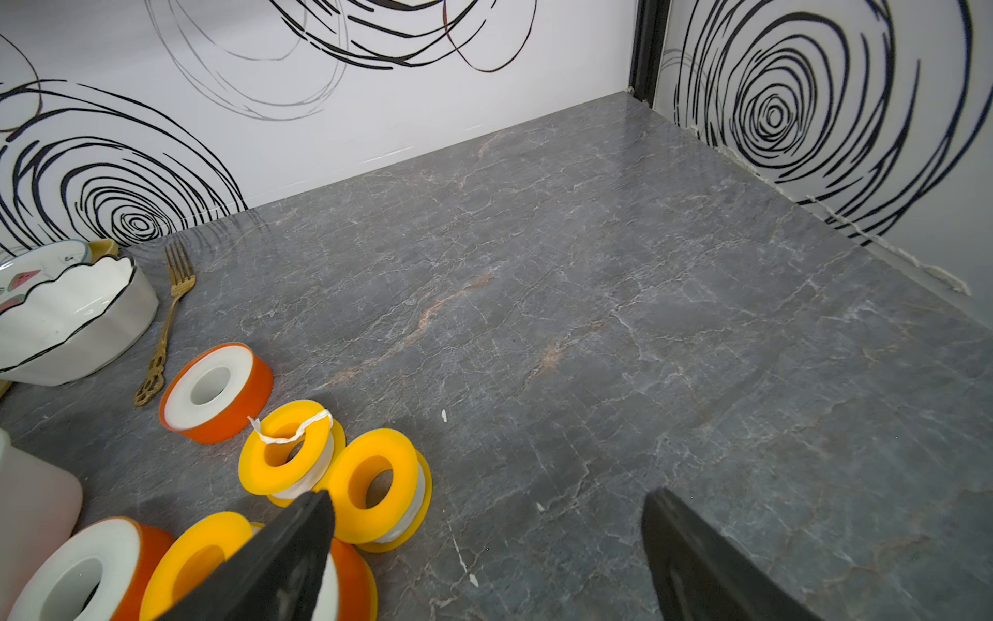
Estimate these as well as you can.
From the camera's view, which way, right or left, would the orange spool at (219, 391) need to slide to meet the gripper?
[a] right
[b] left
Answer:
a
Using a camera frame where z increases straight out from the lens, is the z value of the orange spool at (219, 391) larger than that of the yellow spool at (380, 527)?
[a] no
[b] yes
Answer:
b
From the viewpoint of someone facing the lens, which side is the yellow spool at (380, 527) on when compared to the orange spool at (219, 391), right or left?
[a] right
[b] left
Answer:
b
